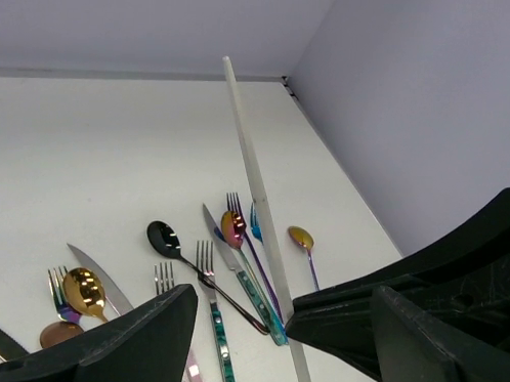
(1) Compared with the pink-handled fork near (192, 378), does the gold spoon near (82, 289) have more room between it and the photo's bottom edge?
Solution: yes
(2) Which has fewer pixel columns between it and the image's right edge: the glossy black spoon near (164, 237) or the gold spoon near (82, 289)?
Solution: the glossy black spoon
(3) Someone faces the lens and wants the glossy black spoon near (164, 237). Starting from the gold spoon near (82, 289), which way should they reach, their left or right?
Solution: left
